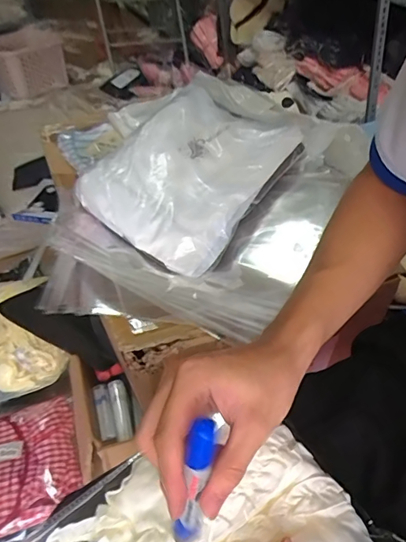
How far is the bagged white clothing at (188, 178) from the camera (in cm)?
68.9
